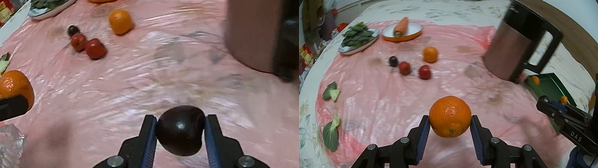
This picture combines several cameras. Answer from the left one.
Does the dark plum seen at [181, 134] measure wider than 6.1 centimetres across?
nope
